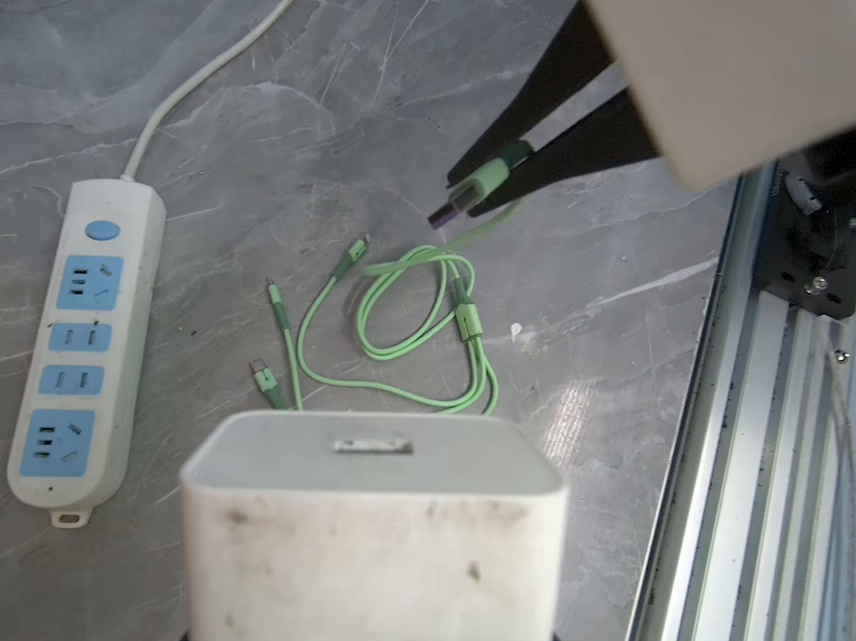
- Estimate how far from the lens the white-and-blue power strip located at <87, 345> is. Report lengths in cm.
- 25.9 cm
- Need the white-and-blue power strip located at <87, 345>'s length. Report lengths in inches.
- 7.8 in
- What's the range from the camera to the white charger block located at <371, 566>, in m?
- 0.059 m
